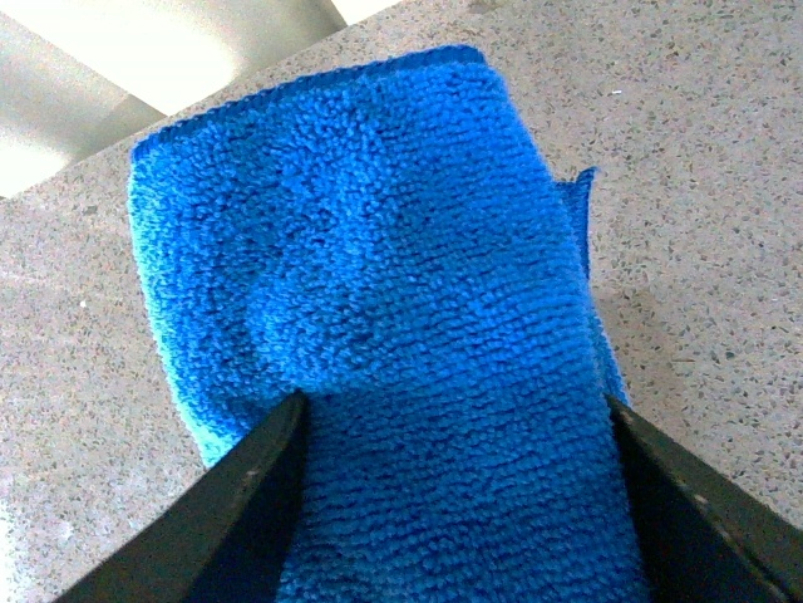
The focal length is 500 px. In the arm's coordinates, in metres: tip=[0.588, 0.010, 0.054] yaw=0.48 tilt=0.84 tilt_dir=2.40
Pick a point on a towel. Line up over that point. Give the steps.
Towel: at (375, 314)
Going straight down, the gripper lands at: (445, 414)
Gap right in the picture ≈ -0.007 m
Gap up in the picture ≈ 0.016 m
Picture right, in the arm's axes = (cos(yaw), sin(yaw)) = (cos(0.48), sin(0.48)) = (0.887, 0.462)
Picture up, in the arm's axes = (-sin(yaw), cos(yaw)) = (-0.462, 0.887)
Move = gap right · picture right + gap up · picture up = -0.007 · (0.887, 0.462) + 0.016 · (-0.462, 0.887) = (-0.014, 0.011) m
Target = tip + move = (0.588, 0.010) + (-0.014, 0.011) = (0.574, 0.021) m
Distance to move = √((-0.014)² + 0.011²) = 0.018 m
Lined up before moving (within 0.02 m)? 0.018 < 0.02, so yes
